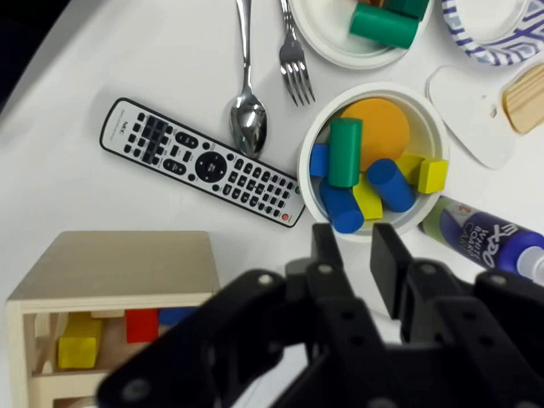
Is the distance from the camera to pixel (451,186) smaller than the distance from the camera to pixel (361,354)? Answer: nope
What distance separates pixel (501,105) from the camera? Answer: 18.6 inches
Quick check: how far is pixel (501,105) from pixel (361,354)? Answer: 18.9 inches
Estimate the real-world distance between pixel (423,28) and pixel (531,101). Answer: 6.6 inches
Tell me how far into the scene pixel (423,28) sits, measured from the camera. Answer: 16.6 inches
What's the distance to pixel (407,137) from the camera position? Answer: 15.8 inches
